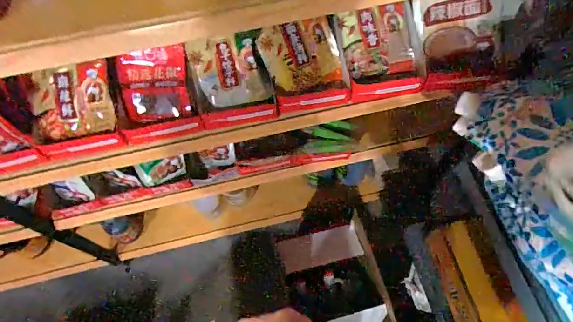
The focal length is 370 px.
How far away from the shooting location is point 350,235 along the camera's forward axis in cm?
111.2

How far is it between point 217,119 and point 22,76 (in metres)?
0.36

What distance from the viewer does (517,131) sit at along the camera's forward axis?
46.8cm

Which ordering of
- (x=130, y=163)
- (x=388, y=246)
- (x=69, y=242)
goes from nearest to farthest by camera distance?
(x=130, y=163)
(x=388, y=246)
(x=69, y=242)

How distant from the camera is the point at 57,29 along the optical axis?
0.63 meters

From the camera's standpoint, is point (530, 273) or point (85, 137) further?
point (85, 137)

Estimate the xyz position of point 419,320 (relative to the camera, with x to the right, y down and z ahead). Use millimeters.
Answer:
(320, 385, 879)

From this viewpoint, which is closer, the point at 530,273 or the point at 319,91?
the point at 530,273

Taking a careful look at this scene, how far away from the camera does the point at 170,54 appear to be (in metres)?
0.72

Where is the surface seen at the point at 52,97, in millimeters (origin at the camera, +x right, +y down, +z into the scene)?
(-444, -121, 694)

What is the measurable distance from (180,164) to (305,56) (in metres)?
0.44

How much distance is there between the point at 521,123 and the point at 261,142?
2.121ft

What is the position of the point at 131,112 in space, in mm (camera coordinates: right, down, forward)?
(-316, -98, 743)

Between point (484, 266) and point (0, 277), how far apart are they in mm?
1450

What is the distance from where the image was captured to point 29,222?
38.61 inches

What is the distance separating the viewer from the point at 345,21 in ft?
2.54

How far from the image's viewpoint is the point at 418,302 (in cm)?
87.9

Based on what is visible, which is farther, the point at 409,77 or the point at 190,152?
the point at 190,152

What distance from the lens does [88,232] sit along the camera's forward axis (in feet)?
3.94

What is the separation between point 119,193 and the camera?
0.93 m

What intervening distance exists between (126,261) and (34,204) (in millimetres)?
430

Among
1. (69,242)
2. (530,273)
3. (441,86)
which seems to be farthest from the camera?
(69,242)

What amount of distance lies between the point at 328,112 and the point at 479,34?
0.35m
